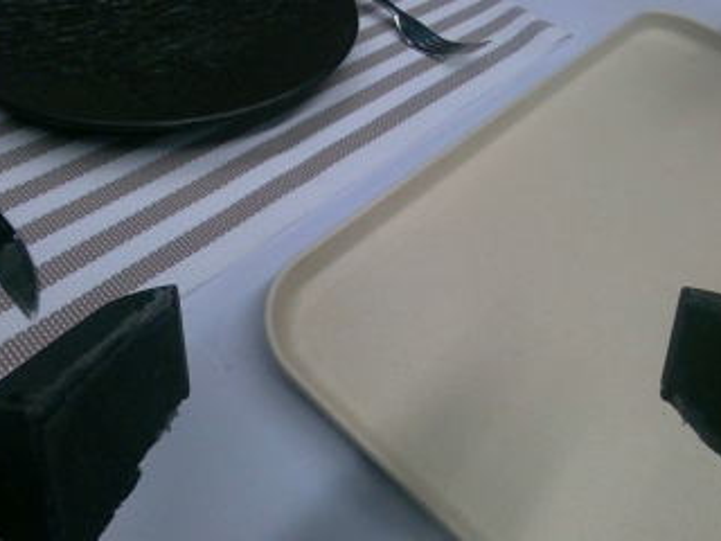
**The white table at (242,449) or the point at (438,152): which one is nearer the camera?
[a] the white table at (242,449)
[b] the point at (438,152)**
a

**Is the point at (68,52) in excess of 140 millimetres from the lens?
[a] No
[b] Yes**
b

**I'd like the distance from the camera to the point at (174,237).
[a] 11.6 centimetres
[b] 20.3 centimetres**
b

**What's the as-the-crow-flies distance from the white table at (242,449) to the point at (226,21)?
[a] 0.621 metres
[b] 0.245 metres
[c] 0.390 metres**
b

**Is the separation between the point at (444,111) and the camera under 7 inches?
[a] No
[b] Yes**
a

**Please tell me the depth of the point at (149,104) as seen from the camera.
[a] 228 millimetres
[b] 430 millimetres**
a

